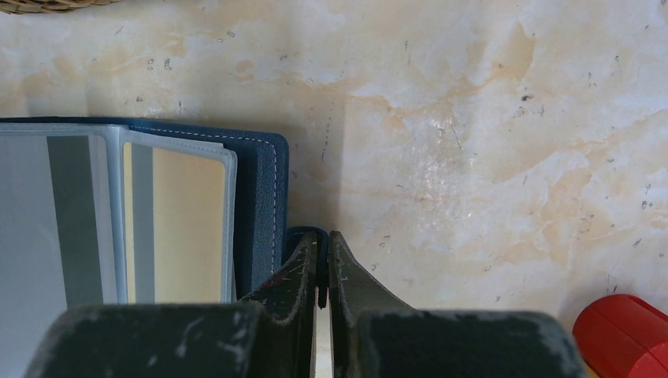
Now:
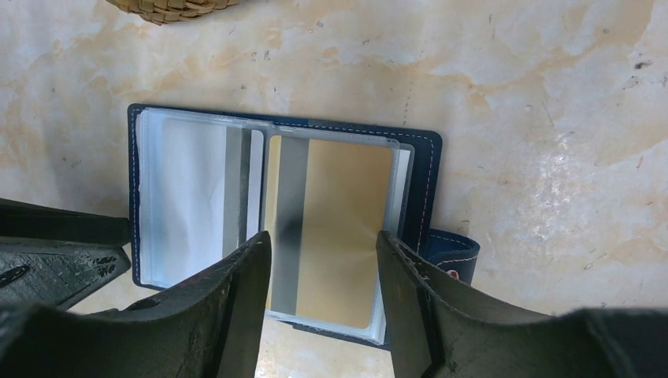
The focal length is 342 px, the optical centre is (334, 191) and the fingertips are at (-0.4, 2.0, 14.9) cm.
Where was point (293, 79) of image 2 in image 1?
[202, 93]
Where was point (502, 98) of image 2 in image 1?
[418, 121]
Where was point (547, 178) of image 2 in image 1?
[456, 194]
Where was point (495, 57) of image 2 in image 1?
[411, 82]
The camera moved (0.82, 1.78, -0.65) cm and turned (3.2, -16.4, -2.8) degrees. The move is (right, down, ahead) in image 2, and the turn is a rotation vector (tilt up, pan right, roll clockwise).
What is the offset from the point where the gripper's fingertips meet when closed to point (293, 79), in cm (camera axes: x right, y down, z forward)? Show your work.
In image 1: (202, 93)
Lens distortion: small
With the camera's turn undone = (202, 93) rotated by (-3.2, 16.4, 2.8) degrees = (311, 115)
Parallax in y = 115 − 79 = 36 px
Pixels from centre = 115 − 191 = -76 px
Depth = (focal length × move down − pixels from centre × move ahead) ÷ parallax = (342 × 1.78 − (-76) × (-0.65)) ÷ 36 = (608.76 − 49.4) ÷ 36 = 559.36 ÷ 36 = 15.5 cm
Right of the camera = (x − centre x) × depth ÷ focal length = (293 − 334) × 15.5 ÷ 342 = -1.9 cm
Down from the camera = (y − centre y) × depth ÷ focal length = (79 − 191) × 15.5 ÷ 342 = -5.1 cm
From the fingertips = (right, down, depth) − fingertips = (-1.9, -5.1, 15.5) − (-0.4, 2.0, 14.9) = (-1.5, -7.1, 0.6) cm
Would closing now pinch that exact spot? no
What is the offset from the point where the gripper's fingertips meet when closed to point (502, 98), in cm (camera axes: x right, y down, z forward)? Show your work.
In image 1: (418, 121)
Lens distortion: small
With the camera's turn undone = (418, 121) rotated by (-3.2, 16.4, 2.8) degrees = (535, 141)
Parallax in y = 141 − 98 = 43 px
Pixels from centre = 141 − 191 = -50 px
Depth = (focal length × move down − pixels from centre × move ahead) ÷ parallax = (342 × 1.78 − (-50) × (-0.65)) ÷ 43 = (608.76 − 32.5) ÷ 43 = 576.26 ÷ 43 = 13.4 cm
Right of the camera = (x − centre x) × depth ÷ focal length = (502 − 334) × 13.4 ÷ 342 = 6.6 cm
Down from the camera = (y − centre y) × depth ÷ focal length = (98 − 191) × 13.4 ÷ 342 = -3.6 cm
From the fingertips = (right, down, depth) − fingertips = (6.6, -3.6, 13.4) − (-0.4, 2.0, 14.9) = (7.0, -5.6, -1.5) cm
Would closing now pinch that exact spot? no
